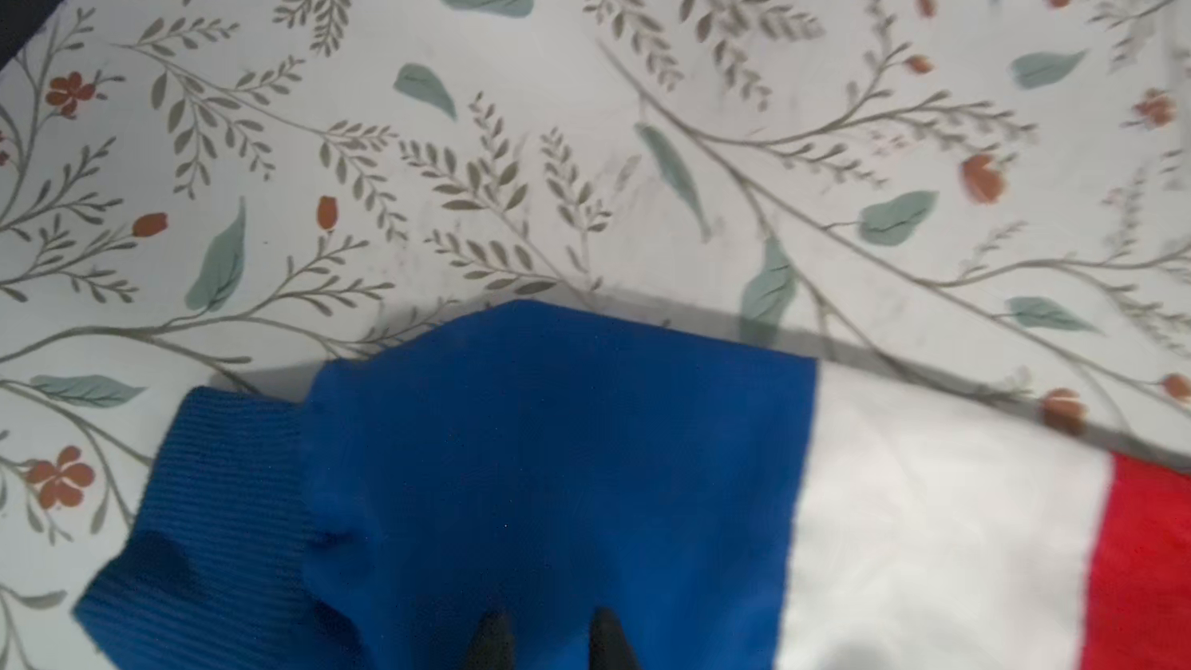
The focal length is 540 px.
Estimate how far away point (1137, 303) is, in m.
0.176
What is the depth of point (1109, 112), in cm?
18.8
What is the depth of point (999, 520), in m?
0.156
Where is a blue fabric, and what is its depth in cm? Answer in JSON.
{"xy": [354, 520], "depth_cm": 11.8}
